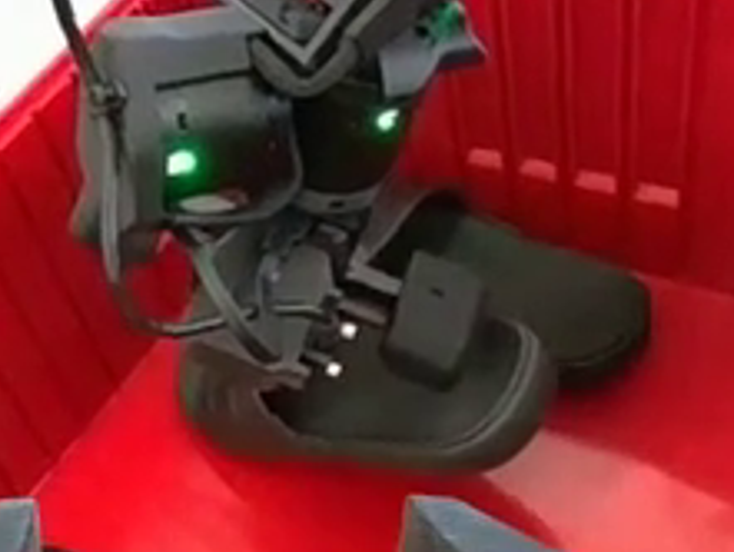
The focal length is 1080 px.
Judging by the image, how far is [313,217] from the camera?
456mm

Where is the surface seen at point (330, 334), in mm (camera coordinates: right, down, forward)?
(-18, 26, 488)

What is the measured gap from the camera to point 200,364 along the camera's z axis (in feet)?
1.938

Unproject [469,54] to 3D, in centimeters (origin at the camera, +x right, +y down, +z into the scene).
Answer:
(3.7, -8.4, 44.1)

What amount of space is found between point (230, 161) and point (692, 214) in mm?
279

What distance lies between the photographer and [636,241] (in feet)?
2.053

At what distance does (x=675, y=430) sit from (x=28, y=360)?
33.4 centimetres

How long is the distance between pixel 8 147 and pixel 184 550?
231 millimetres

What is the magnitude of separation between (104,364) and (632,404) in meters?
0.289

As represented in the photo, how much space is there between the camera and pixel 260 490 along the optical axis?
1.918 feet

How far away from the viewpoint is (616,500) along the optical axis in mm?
551

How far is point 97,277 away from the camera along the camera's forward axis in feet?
1.967

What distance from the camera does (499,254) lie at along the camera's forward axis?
635mm

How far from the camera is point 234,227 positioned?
435mm

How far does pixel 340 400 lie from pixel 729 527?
0.609 ft

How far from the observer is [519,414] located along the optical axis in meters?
0.508

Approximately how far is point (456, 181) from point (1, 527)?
583 mm

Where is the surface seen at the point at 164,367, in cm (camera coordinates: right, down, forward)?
(-12.5, 5.6, 65.2)
